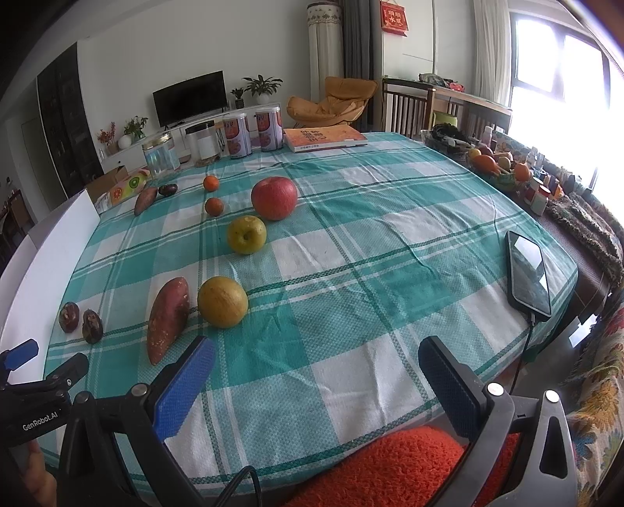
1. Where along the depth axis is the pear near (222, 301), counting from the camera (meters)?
Looking through the camera, the pear near (222, 301) is about 0.20 meters away.
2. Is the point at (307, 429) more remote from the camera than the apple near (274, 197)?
Nope
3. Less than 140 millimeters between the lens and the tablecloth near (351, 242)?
Nope
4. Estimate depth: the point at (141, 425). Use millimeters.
In camera coordinates, the point at (141, 425) has a depth of 44 millimeters.
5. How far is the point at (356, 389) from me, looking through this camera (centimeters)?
Seen from the camera, the point at (356, 389) lies at a depth of 18 centimeters.
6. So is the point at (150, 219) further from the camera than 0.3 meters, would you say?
Yep
